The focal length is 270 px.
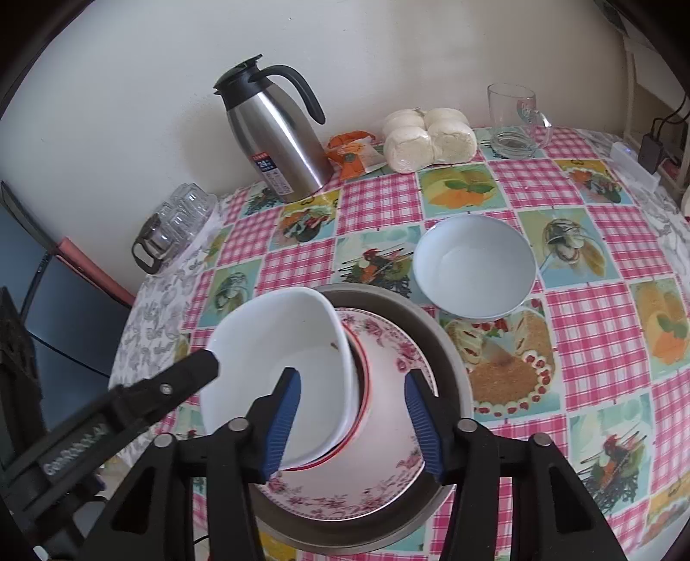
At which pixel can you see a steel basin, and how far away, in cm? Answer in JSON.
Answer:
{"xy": [450, 357], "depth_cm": 17.8}

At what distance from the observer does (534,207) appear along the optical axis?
10.61 inches

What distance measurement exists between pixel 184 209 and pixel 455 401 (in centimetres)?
65.4

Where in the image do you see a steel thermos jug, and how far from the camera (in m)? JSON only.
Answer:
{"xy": [275, 138], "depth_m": 0.352}

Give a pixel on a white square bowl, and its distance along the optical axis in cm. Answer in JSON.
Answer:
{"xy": [266, 341], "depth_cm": 19.6}

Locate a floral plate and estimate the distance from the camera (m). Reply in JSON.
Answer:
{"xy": [345, 496], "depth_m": 0.168}

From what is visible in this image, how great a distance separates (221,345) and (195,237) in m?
0.490

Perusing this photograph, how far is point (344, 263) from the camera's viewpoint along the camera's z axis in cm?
33.5

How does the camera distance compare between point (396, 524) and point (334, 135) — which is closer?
point (396, 524)

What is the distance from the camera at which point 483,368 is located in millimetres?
217

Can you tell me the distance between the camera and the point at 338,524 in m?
0.143

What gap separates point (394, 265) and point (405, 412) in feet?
0.575

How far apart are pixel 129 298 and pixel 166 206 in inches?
44.08

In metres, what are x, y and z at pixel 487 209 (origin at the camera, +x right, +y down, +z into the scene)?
(0.177, -0.122, 0.295)

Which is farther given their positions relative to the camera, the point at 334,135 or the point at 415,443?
the point at 334,135

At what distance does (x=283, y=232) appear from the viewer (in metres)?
0.417

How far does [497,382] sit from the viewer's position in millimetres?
205

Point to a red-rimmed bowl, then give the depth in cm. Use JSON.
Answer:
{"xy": [366, 388], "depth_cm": 15.0}

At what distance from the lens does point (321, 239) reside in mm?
376

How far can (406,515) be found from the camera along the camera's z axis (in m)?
0.133

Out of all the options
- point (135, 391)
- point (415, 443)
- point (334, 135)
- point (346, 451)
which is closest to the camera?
point (135, 391)

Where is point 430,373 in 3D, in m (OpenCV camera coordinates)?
(0.058, 0.049, 0.179)

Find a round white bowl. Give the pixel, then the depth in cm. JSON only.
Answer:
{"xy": [474, 268], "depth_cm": 23.4}
